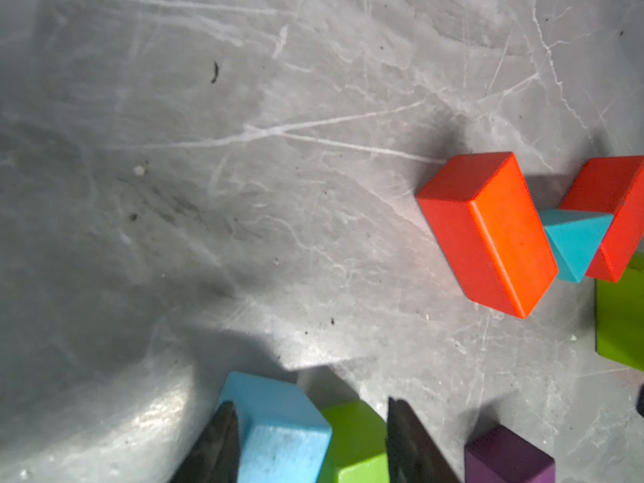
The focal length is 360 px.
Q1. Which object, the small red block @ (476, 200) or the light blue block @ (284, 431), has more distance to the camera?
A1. the small red block

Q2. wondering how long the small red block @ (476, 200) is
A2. I'd put the small red block @ (476, 200) at 6.8 cm.

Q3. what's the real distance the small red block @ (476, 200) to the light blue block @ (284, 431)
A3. roughly 9.5 cm

